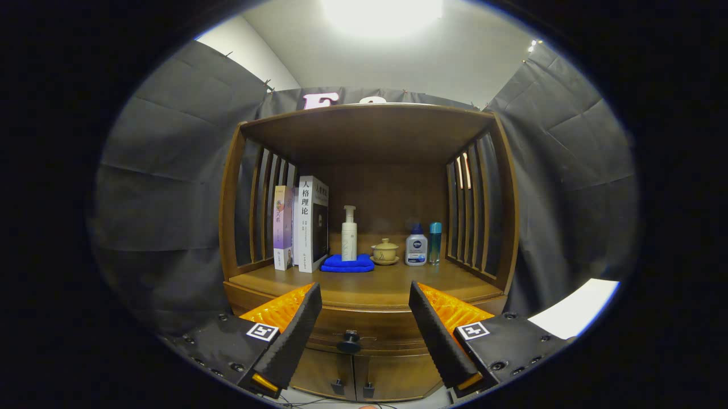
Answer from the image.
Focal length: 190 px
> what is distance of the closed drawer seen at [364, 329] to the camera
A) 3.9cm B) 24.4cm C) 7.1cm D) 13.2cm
B) 24.4cm
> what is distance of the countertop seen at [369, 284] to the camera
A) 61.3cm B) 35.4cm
B) 35.4cm
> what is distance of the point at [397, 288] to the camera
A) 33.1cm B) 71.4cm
A) 33.1cm
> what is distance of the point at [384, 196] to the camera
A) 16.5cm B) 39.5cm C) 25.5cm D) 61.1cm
D) 61.1cm
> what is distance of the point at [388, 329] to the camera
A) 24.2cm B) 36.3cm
A) 24.2cm
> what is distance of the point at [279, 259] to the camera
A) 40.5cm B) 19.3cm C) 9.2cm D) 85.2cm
A) 40.5cm
